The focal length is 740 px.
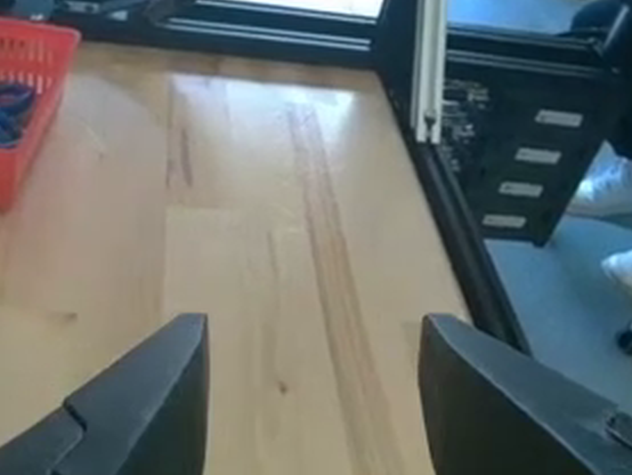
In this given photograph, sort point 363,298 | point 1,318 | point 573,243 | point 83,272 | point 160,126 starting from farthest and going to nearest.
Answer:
point 573,243 > point 160,126 > point 363,298 > point 83,272 > point 1,318

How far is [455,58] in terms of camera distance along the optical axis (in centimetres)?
70.3

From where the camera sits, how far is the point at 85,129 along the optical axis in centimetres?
53.3

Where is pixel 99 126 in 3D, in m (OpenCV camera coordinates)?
(-0.163, -0.083, 0.540)

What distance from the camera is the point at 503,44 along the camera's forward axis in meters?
0.746

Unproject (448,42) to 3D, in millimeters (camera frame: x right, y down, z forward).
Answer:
(126, -189, 723)

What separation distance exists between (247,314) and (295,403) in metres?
0.064

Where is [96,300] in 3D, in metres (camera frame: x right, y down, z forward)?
(-0.126, 0.036, 0.416)

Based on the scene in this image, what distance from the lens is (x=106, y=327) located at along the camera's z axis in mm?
404

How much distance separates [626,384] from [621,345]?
9.6cm

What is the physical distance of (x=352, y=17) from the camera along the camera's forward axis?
70.9 centimetres

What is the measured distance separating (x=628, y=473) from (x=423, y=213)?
1.603 ft

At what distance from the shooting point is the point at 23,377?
368 millimetres

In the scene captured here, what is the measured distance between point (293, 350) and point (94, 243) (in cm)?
14.1

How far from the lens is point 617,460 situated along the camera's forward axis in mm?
68

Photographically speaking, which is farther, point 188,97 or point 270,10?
point 270,10

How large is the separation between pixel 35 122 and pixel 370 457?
28.1 centimetres

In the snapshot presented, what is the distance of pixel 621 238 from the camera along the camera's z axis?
6.697 ft

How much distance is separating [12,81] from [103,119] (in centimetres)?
7.2

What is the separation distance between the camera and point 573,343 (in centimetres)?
170.6

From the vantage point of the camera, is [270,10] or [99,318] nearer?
[99,318]

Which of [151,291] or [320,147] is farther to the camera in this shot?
[320,147]

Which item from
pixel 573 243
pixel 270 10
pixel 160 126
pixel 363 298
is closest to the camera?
pixel 363 298
